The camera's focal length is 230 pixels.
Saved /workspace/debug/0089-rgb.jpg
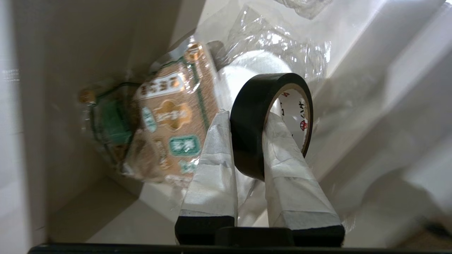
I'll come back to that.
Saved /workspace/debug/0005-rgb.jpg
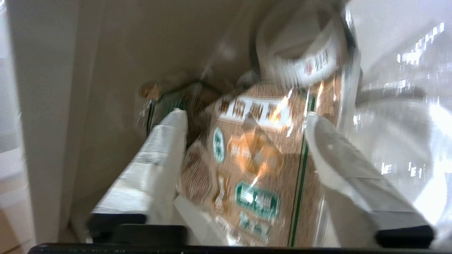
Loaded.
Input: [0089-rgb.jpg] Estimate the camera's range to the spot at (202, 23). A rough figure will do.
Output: Around 34 cm
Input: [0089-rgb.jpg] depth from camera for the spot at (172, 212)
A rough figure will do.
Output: Around 48 cm
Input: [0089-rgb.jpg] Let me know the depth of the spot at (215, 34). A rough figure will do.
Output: Around 33 cm
